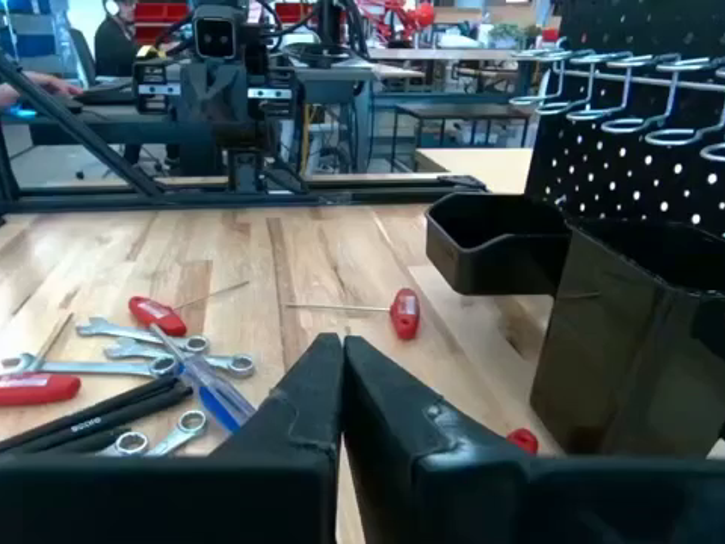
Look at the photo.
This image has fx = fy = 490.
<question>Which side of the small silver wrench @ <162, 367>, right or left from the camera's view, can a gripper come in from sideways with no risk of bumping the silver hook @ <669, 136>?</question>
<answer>left</answer>
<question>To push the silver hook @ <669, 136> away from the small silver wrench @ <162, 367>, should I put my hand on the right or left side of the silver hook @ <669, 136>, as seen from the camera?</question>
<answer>left</answer>
